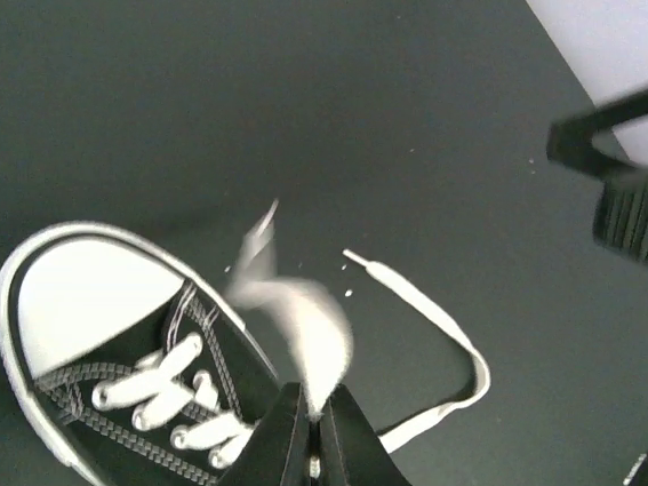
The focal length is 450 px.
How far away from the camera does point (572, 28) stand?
639 millimetres

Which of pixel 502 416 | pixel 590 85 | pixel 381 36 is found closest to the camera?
pixel 502 416

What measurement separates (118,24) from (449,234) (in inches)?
10.85

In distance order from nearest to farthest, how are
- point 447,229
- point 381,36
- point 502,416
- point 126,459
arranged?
point 126,459 → point 502,416 → point 447,229 → point 381,36

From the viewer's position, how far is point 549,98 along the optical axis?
1.768ft

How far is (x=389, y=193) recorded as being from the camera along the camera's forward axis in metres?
0.339

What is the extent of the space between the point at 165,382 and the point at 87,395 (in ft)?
0.092

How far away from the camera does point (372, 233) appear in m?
0.315

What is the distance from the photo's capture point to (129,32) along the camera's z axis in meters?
0.282

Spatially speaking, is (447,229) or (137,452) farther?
(447,229)

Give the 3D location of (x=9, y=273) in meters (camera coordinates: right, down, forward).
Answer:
(-0.122, 0.012, 0.168)

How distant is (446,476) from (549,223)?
0.268 meters

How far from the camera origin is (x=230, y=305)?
0.799 ft

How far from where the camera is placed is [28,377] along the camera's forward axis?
16.1 centimetres

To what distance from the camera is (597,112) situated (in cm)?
15.6

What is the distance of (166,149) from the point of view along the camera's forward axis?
26.2cm

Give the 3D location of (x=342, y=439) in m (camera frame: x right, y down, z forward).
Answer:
(0.003, 0.029, 0.064)

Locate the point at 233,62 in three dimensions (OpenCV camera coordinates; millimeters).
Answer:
(-64, -128, 315)

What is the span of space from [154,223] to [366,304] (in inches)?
5.44

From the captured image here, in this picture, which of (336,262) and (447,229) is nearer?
(336,262)

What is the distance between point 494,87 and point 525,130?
0.187 feet

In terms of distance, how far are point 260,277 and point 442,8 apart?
403 millimetres

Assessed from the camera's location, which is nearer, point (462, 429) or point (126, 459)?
point (126, 459)
